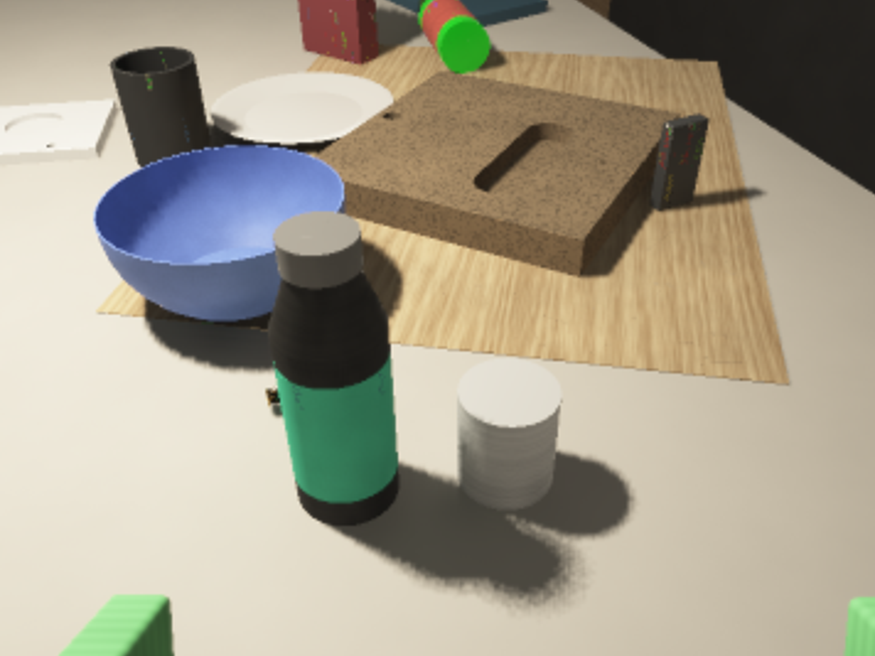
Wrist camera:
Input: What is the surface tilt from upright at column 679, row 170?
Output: 1°
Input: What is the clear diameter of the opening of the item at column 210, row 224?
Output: 5 inches
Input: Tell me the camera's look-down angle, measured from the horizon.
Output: 37°
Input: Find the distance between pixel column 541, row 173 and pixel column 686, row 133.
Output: 4 inches
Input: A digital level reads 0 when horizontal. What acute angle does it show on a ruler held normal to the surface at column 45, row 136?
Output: 85°
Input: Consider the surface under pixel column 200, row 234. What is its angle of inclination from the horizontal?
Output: 45°
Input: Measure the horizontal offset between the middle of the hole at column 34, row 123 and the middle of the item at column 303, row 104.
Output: 8 inches
